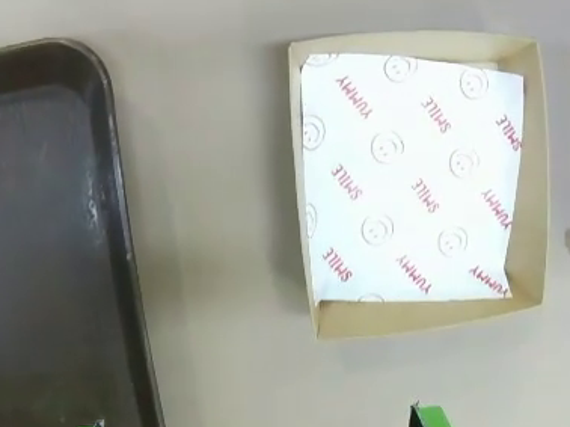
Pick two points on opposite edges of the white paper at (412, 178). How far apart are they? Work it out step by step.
Physical span ~ 13.3 cm
Opposite edges: (412, 58), (412, 301)
Apparent span = 301 - 58 = 243 px
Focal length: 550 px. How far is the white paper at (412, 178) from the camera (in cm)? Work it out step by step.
Depth = focal length * physical span / apparent span = 550 * 13.3 / 243 = 30.1 cm
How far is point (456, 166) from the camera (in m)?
0.28
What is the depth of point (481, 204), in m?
0.29
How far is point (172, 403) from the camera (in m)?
0.30
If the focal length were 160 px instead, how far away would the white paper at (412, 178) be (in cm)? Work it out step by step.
Depth = focal length * physical span / apparent span = 160 * 13.3 / 243 = 8.8 cm
